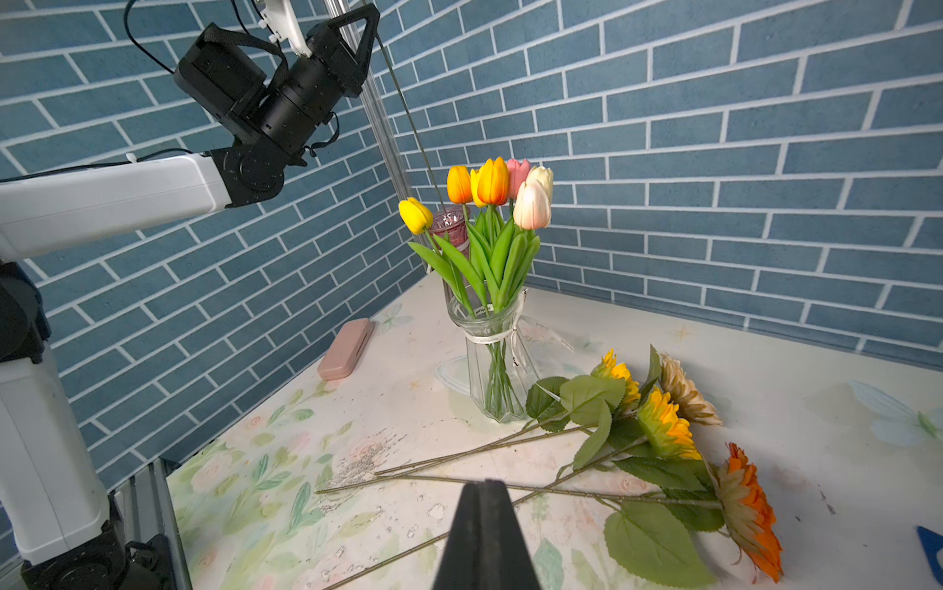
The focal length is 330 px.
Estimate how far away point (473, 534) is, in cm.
7.4
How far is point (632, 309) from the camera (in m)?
0.62
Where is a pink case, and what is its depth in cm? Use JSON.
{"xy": [342, 357], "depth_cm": 69.5}
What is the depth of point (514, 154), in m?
0.64
